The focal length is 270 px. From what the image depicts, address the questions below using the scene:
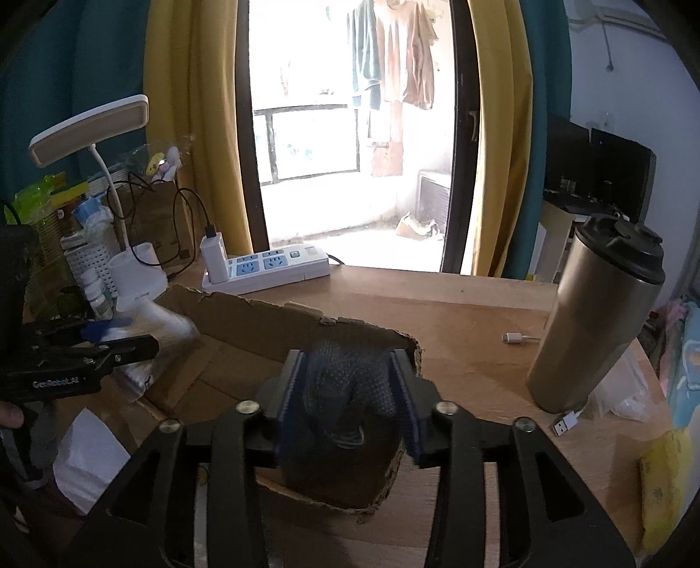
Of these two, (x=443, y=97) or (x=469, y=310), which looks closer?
(x=469, y=310)

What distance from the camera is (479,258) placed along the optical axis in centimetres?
81.0

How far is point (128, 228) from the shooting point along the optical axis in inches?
13.01

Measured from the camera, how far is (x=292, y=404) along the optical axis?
0.276 feet

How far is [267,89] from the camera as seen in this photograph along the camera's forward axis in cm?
129.3

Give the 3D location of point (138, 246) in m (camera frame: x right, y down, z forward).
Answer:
(-0.348, -0.066, 0.350)

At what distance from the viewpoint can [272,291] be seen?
0.37 meters

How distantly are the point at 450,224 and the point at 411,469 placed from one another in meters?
1.11

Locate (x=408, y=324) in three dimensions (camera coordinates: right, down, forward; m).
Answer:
(0.071, 0.044, 0.296)

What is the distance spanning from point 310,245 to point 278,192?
1650 mm

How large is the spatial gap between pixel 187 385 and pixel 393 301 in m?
0.26

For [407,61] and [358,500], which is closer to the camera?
[358,500]

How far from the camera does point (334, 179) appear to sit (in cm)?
189.4

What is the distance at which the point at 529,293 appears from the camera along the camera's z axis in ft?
1.07

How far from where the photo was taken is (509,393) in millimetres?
203

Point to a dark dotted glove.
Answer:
[350,376]

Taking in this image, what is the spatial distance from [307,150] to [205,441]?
1935 mm

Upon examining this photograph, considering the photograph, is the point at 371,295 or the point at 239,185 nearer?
the point at 371,295
